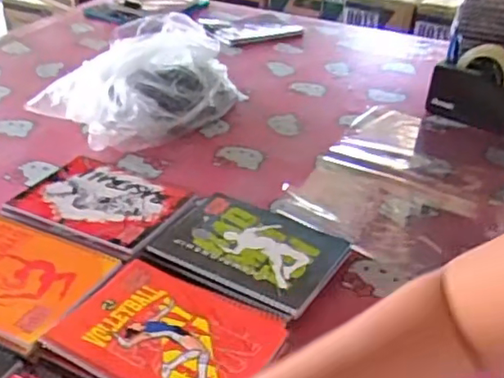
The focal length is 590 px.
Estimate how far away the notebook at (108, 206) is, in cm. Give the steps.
Opposite edges: (2, 209), (191, 196)
Physical size ≈ 24.7 cm
Size in the image = sqrt((191 - 2)^2 + (209 - 196)^2) = 189 px
Depth = focal length * physical size / size in the image = 590 * 24.7 / 189 = 77.1 cm
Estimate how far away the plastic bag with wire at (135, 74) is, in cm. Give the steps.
Opposite edges: (30, 112), (203, 27)
Physical size ≈ 33.0 cm
Size in the image = sqrt((203 - 30)^2 + (112 - 27)^2) = 193 px
Depth = focal length * physical size / size in the image = 590 * 33.0 / 193 = 100.9 cm
